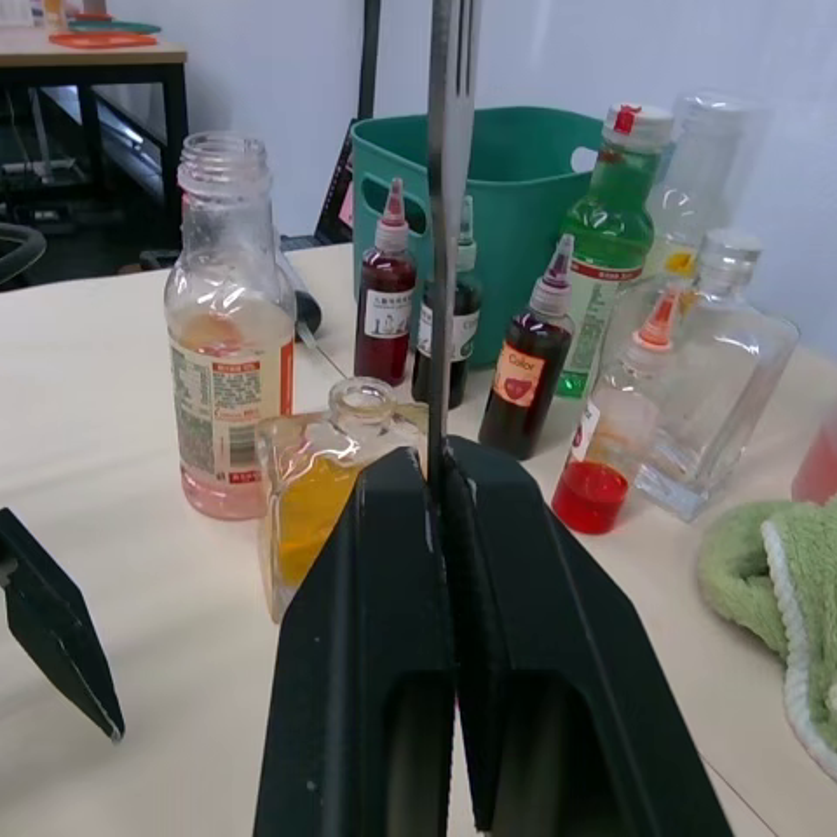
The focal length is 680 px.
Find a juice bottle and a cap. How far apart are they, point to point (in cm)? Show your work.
Juice bottle: pixel (229, 300), depth ≈ 30.5 cm
Cap: pixel (632, 126), depth ≈ 40.1 cm
Gap across the image ≈ 25.0 cm
Depth gap = 40.1 - 30.5 = 9.6 cm
Total distance = √(gap across the image² + depth gap²) = √(25.0² + 9.6²) = 26.8 cm
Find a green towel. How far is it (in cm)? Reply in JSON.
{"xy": [818, 579], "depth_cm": 29.8}
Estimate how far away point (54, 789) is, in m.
0.252
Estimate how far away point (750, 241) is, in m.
0.355
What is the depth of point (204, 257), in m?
0.302
